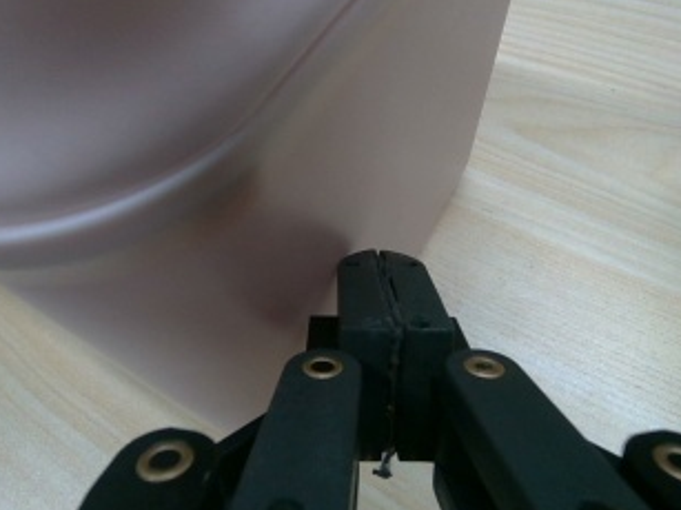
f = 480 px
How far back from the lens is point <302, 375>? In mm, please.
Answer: 69
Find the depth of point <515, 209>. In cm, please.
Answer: 19.6
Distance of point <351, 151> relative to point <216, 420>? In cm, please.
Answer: 10.0
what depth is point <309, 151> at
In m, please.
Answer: 0.073
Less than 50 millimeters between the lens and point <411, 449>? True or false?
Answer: False
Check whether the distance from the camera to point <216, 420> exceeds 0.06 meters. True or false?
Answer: True
